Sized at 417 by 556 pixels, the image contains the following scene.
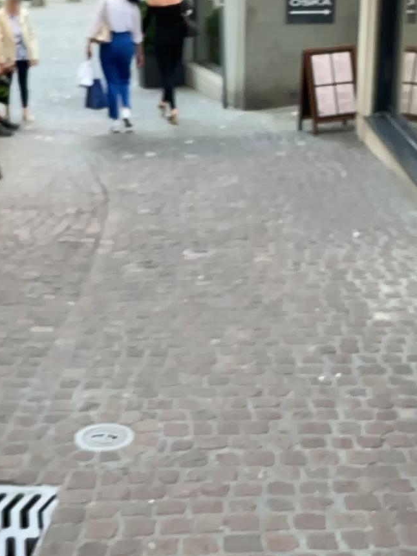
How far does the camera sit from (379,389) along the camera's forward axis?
401 centimetres

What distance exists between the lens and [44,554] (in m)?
2.97

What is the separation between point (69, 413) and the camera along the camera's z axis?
386cm

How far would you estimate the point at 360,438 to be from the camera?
3.61 metres

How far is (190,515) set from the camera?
314cm

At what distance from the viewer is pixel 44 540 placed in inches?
120

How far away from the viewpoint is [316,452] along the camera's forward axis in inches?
138
